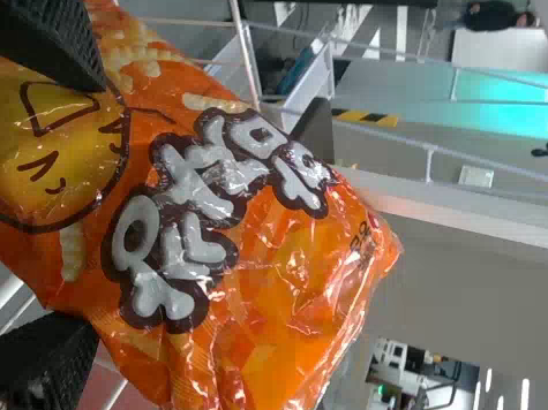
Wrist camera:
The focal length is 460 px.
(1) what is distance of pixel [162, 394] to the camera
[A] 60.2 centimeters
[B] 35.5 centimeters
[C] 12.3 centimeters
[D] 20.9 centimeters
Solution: [C]
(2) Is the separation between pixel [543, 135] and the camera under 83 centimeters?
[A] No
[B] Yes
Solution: [A]
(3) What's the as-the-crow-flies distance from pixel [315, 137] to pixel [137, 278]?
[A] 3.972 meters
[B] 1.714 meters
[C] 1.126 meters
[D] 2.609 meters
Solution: [C]
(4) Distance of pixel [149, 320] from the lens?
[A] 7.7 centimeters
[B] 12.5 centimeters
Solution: [B]
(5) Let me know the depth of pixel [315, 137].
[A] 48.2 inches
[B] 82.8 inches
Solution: [A]
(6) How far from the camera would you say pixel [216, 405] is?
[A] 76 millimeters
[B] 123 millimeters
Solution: [B]
